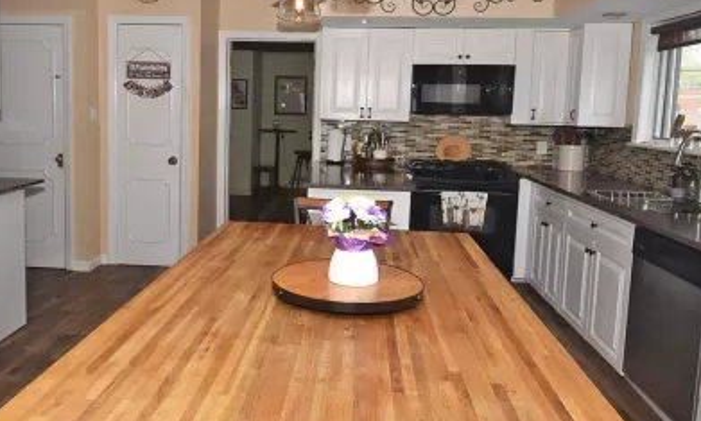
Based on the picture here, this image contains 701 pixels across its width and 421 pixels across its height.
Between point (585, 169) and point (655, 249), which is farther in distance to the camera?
point (585, 169)

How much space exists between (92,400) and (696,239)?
2320mm

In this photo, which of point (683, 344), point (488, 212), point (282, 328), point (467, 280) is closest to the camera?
point (282, 328)

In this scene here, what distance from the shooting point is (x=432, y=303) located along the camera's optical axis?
68.8 inches

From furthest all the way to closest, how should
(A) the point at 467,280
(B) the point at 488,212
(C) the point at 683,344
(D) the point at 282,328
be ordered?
(B) the point at 488,212 → (C) the point at 683,344 → (A) the point at 467,280 → (D) the point at 282,328

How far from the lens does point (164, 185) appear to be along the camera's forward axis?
4545 millimetres

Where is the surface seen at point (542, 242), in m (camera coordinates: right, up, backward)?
(1.32, -0.20, -4.17)

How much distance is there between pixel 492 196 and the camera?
14.0ft

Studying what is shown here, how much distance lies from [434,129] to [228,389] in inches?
152

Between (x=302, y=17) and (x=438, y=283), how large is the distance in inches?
56.0

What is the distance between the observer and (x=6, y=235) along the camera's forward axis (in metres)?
2.97

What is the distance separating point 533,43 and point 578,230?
163 cm

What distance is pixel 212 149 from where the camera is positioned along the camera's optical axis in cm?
491

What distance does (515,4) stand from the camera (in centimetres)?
403

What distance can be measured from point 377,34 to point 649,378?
9.33 ft

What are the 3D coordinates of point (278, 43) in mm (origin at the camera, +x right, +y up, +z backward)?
(-696, 1588, -5093)

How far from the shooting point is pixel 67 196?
4.26 metres

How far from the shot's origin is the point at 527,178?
4.26 m

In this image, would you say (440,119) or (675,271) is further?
(440,119)

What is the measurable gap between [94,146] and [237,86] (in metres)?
3.45

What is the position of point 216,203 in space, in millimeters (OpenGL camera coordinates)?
(-1279, 81, -5113)

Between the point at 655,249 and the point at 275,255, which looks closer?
the point at 275,255

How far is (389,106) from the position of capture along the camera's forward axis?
4.41 metres
